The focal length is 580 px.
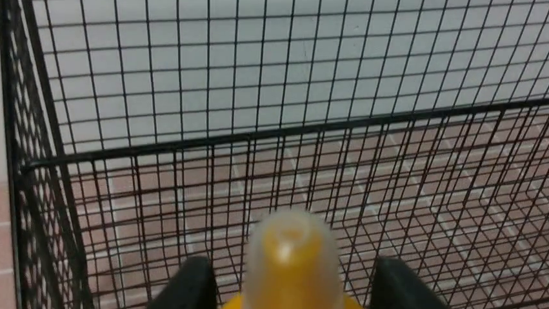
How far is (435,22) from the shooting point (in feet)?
1.493

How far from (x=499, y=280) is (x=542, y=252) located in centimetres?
5.8

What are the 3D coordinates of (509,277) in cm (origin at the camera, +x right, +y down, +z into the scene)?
(17.6, 9.2, 43.5)

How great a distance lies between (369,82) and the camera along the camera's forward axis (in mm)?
485

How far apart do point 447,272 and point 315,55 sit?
0.625ft

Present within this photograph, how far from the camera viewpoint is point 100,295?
0.382 metres

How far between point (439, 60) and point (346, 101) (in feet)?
0.286

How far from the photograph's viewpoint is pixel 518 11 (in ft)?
1.559

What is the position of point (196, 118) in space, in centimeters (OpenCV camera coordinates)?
(-6.1, -2.8, 45.6)

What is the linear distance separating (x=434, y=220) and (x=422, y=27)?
0.157m

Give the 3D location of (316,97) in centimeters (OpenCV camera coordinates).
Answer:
(3.4, -4.7, 47.4)

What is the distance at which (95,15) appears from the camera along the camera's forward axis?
14.89 inches

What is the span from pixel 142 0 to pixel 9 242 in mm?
194

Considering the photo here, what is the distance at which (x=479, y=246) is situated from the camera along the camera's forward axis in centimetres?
46.0

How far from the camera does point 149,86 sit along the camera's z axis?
0.428 m

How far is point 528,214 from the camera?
49.9cm

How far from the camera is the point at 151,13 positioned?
388 millimetres

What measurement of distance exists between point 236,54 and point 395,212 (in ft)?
0.608
